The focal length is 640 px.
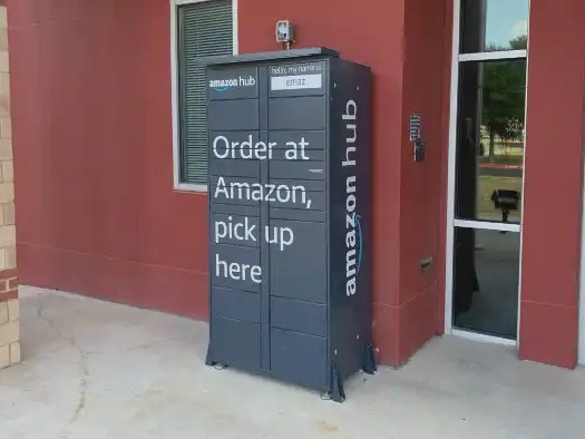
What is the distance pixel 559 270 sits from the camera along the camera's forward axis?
3.86 metres

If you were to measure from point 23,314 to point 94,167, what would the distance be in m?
1.32

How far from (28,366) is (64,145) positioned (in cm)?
227

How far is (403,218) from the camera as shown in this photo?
12.7 feet

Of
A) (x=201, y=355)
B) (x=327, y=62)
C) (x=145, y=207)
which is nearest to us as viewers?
(x=327, y=62)

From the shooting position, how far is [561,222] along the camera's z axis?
384 centimetres

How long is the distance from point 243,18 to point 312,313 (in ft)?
6.91

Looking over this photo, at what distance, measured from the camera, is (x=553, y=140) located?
382cm

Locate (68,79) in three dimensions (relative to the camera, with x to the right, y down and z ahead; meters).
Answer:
(-1.92, -1.20, 5.52)

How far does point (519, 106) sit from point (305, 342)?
206 centimetres

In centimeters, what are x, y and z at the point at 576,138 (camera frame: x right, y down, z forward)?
(165, -47, 374)

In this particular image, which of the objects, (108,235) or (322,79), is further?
(108,235)

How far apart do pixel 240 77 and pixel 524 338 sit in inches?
92.7

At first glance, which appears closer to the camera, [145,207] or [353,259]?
[353,259]

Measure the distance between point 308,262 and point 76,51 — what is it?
125 inches

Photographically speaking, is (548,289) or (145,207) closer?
(548,289)

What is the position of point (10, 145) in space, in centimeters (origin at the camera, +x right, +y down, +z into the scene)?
(-172, -45, 393)

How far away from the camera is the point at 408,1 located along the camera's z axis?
373cm

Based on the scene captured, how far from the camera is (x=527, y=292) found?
13.1 ft

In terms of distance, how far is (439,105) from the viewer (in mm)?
4255

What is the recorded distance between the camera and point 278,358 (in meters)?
3.66

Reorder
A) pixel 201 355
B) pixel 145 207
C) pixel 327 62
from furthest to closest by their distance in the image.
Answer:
pixel 145 207, pixel 201 355, pixel 327 62

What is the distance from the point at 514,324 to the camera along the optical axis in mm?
4270
